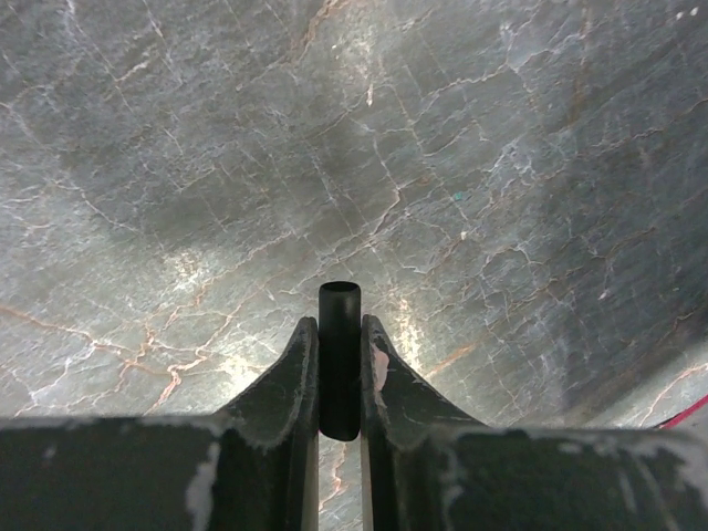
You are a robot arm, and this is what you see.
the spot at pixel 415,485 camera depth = 0.032 metres
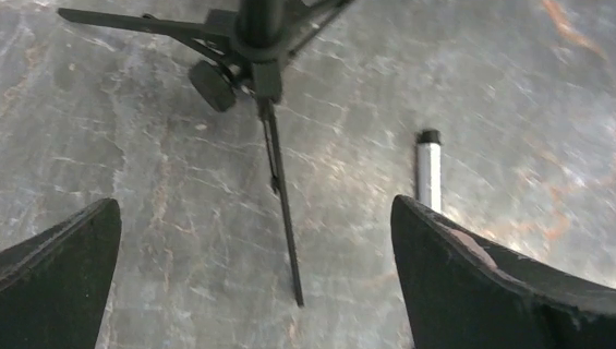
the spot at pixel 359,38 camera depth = 0.248 metres
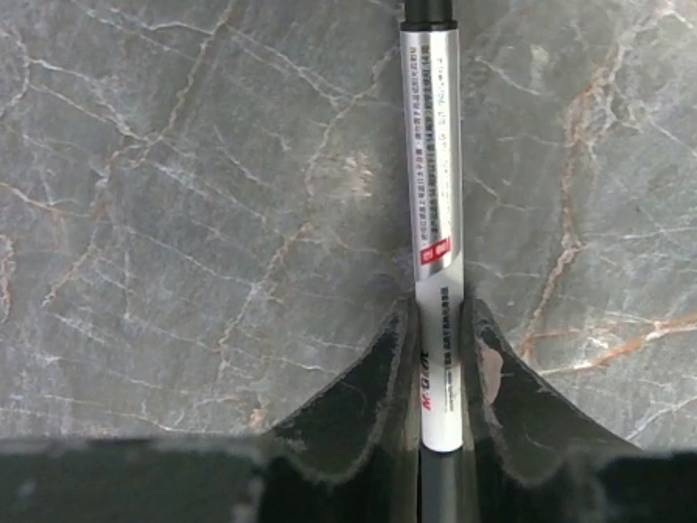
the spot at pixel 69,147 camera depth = 0.152 metres
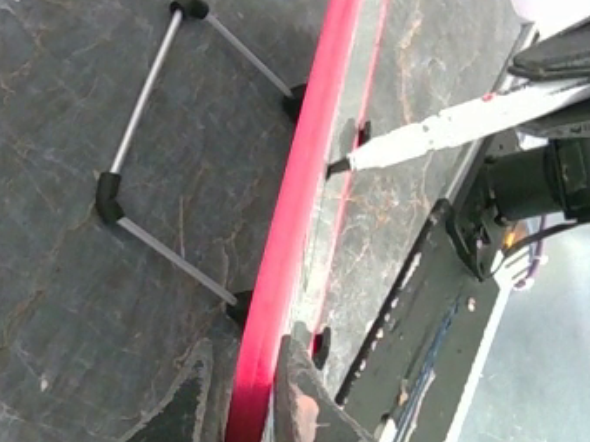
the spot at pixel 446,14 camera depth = 0.735 metres
